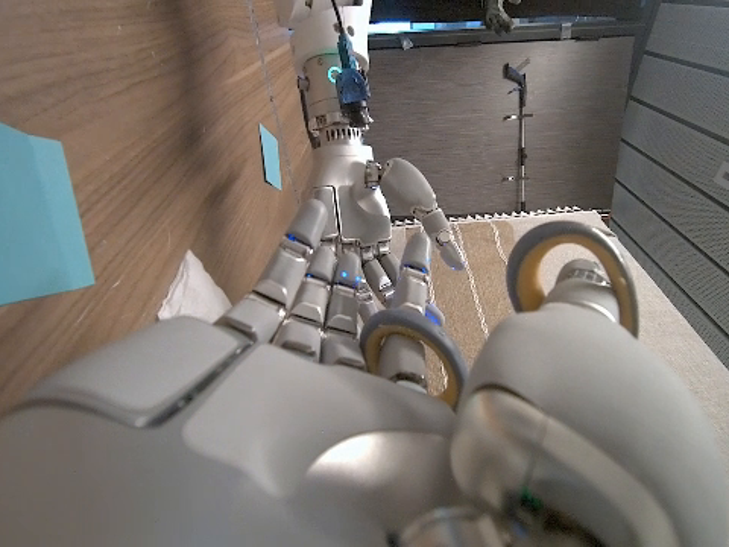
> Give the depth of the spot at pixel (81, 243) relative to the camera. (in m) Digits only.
0.222
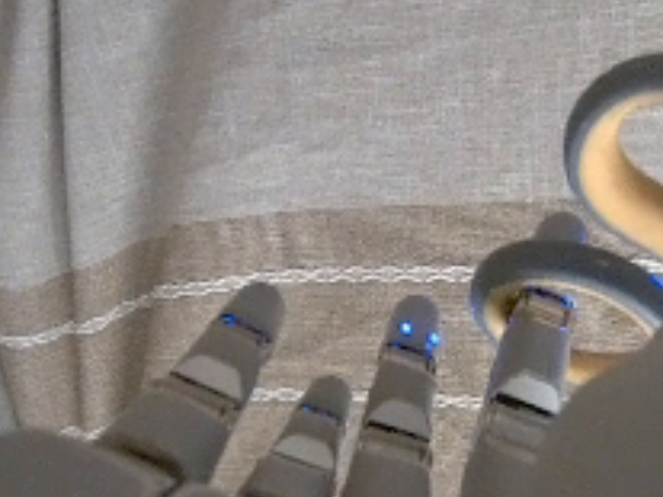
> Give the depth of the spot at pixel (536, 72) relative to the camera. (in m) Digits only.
0.541
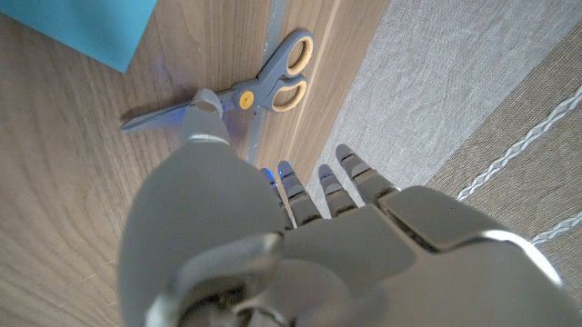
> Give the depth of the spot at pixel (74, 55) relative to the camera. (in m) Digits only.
0.099
